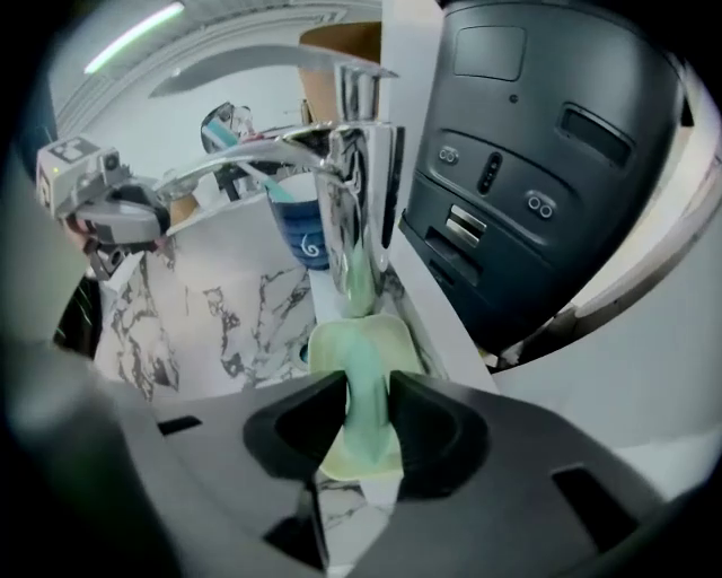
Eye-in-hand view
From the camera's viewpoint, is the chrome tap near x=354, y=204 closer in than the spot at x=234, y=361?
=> Yes.
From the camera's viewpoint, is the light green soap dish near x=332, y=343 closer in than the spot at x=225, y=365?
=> Yes.
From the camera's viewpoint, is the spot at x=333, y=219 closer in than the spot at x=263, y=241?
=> Yes.
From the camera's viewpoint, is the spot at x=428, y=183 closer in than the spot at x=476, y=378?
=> No.
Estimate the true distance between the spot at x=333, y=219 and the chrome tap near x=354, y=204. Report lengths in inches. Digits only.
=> 0.6
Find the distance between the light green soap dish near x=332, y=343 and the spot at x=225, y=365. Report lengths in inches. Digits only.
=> 10.2
